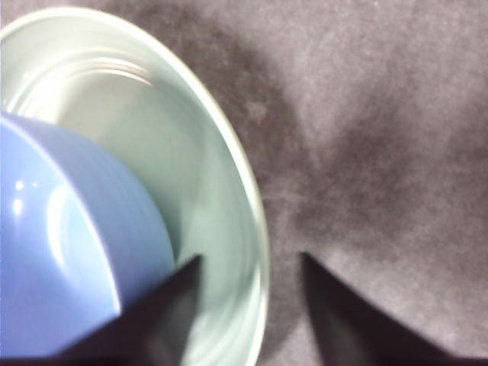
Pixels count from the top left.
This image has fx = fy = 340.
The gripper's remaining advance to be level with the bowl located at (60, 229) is three centimetres.
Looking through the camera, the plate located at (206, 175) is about thirteen centimetres away.
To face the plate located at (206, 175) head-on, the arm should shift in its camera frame up.
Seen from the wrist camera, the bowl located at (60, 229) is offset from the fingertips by eight centimetres to the left.
